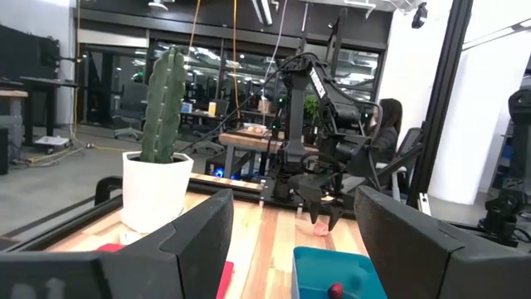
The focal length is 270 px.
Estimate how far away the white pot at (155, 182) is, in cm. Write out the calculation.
Real span ~ 11.7 cm
Opposite edges: (123, 191), (185, 194)
Span in pixels = sqrt((185 - 123)**2 + (194 - 191)**2) = 62 px
Distance from the camera = focal length * real span / span in pixels = 270 * 11.7 / 62 = 51.0 cm
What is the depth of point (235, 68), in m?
4.808
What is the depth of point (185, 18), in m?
4.735
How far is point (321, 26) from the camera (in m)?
4.707
